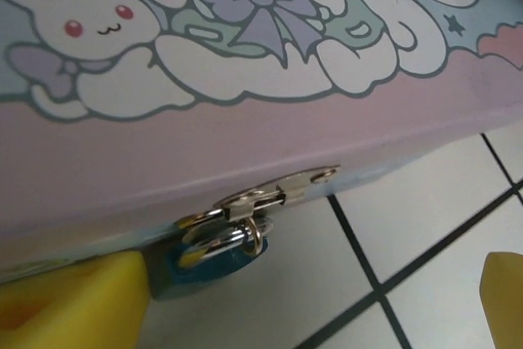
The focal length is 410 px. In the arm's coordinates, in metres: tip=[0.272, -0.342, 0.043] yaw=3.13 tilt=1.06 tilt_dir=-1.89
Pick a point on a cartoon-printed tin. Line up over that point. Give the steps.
Cartoon-printed tin: pixel (290, 121)
Spot straight below the gripper: (259, 289)
Offset right in the image ~ -0.027 m, after correcting for the viewing angle (in raw pixels, the point is right of the landing spot)
Offset up in the image ~ 0.012 m
Image right, in the arm's axes = (cos(yaw), sin(yaw)) = (cos(3.13), sin(3.13)) = (-1.000, 0.012)
Image up, in the arm's axes = (-sin(yaw), cos(yaw)) = (-0.012, -1.000)
Move = offset right * image right + offset up * image up = -0.027 * (-1.000, 0.012) + 0.012 * (-0.012, -1.000) = (0.027, -0.012) m
Goal = tip + move = (0.272, -0.342) + (0.027, -0.012) = (0.299, -0.354) m
Length of the move = sqrt(0.027**2 + (-0.012)**2) = 0.030 m
Already lined up (within 0.02 m)? 0.030 >= 0.02, so no
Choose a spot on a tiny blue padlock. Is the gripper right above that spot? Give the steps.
Tiny blue padlock: pixel (209, 269)
Spot straight below the gripper: (259, 289)
Offset right in the image ~ -0.018 m
Offset up in the image ~ 0.003 m
Image right, in the arm's axes = (cos(yaw), sin(yaw)) = (cos(3.13), sin(3.13)) = (-1.000, 0.012)
Image up, in the arm's axes = (-sin(yaw), cos(yaw)) = (-0.012, -1.000)
Move = offset right * image right + offset up * image up = -0.018 * (-1.000, 0.012) + 0.003 * (-0.012, -1.000) = (0.018, -0.003) m
Goal = tip + move = (0.272, -0.342) + (0.018, -0.003) = (0.290, -0.345) m
Length of the move = sqrt(0.018**2 + (-0.003)**2) = 0.018 m
Lined up (within 0.02 m)? 0.018 < 0.02, so yes
